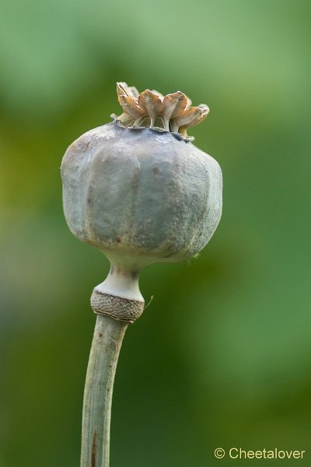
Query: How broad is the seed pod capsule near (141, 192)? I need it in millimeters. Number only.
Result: 40
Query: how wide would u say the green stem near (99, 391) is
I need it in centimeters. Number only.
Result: 0.7
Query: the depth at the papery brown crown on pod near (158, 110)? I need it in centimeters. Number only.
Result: 27.9
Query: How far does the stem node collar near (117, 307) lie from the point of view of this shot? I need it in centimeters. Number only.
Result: 28.3
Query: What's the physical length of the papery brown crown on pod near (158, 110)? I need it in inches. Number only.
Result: 0.9
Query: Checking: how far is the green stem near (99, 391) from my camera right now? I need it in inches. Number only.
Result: 11.0
